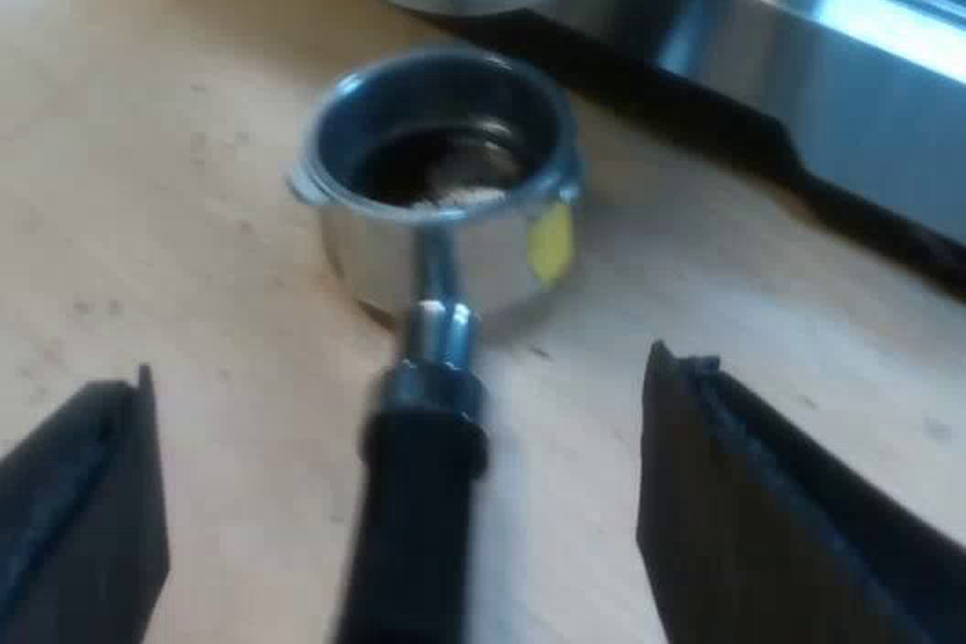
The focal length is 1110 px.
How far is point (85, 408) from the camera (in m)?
0.104
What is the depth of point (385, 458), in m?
0.205
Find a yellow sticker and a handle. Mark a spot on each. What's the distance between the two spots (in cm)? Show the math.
Yellow sticker: at (553, 236), depth ≈ 22.9 cm
Handle: at (423, 452), depth ≈ 20.3 cm
Gap in the image plane ≈ 4.8 cm
Depth gap = 22.9 − 20.3 = 2.6 cm
Distance = √(gap in the image plane² + depth gap²) = √(4.8² + 2.6²) = 5.5 cm
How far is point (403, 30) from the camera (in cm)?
32.3
